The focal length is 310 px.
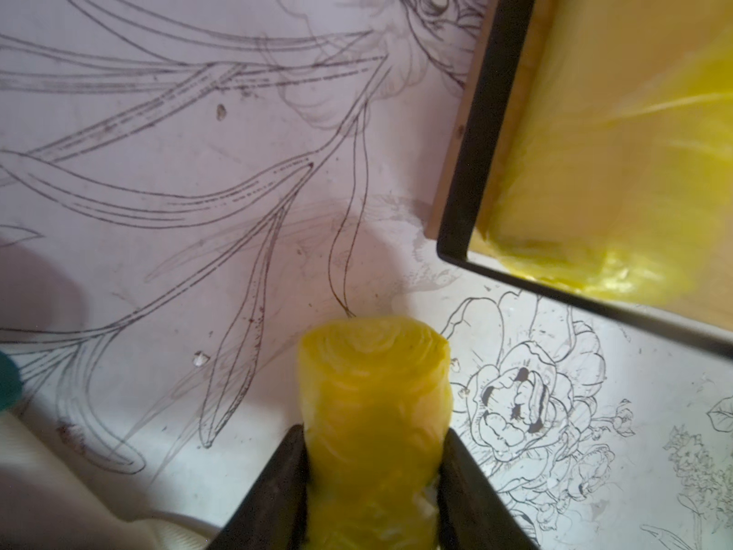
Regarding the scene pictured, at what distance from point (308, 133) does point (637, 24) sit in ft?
0.271

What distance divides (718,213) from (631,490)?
0.630 feet

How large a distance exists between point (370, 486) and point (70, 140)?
111mm

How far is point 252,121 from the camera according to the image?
0.092m

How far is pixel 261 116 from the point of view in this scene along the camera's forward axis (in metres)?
0.092

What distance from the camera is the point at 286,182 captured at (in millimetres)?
97

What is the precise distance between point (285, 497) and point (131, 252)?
0.245 ft

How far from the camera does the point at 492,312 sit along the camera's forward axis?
0.128 metres

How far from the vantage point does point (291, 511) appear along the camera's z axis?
0.074 meters

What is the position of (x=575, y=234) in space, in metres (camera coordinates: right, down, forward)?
(0.045, -0.008, 0.065)

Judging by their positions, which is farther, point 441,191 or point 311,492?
point 441,191

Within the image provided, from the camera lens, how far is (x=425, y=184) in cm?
10.9

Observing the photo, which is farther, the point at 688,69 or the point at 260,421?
the point at 260,421

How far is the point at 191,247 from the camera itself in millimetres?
94

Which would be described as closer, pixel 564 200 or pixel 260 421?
pixel 564 200

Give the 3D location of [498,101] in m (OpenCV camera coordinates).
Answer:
(0.040, -0.050, 0.092)

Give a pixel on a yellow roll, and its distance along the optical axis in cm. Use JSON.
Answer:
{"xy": [373, 375], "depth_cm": 7.5}

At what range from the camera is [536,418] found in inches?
5.73
